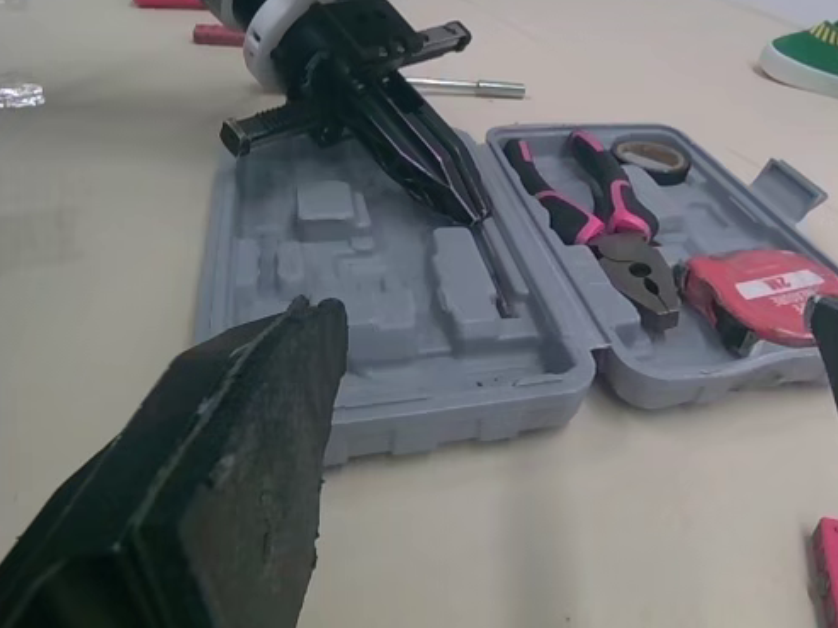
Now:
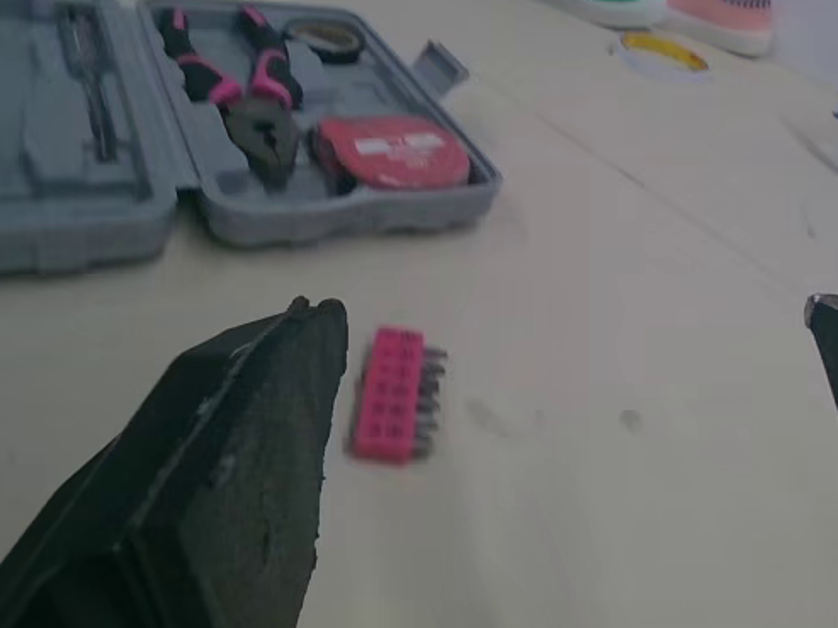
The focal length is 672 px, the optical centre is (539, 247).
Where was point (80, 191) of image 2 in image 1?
[497, 348]
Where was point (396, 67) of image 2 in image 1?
[733, 186]
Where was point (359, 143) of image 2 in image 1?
[740, 287]
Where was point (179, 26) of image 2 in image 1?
[527, 158]
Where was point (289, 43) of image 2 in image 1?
[626, 167]
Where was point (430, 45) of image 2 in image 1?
[773, 163]
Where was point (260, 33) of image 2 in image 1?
[599, 158]
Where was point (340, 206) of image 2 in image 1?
[750, 367]
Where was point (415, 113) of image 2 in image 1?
[766, 241]
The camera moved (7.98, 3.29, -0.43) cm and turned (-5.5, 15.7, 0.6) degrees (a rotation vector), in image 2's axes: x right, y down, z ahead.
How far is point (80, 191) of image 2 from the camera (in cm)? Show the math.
Same point in image 1: (497, 348)
Lens distortion: small
Corrected for the turn = (497, 348) rotated by (5.5, -15.7, -0.6) degrees = (306, 288)
Shift in x = 306 - 80 = 226 px
Pixels from centre = 306 - 539 = -233 px
Depth = (focal length · move right - pixels from centre · move ahead) / shift = (672 · 7.98 - (-233) · (-0.43)) / 226 = (5362.56 - 100.19) / 226 = 5262.37 / 226 = 23.3 cm
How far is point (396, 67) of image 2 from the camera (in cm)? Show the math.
Same point in image 1: (733, 186)
Lens distortion: small
Corrected for the turn = (733, 186) rotated by (5.5, -15.7, -0.6) degrees = (544, 122)
Shift in x = 544 - 396 = 148 px
Pixels from centre = 544 - 539 = 5 px
Depth = (focal length · move right - pixels from centre · move ahead) / shift = (672 · 7.98 - 5 · (-0.43)) / 148 = (5362.56 - (-2.15)) / 148 = 5364.71 / 148 = 36.2 cm
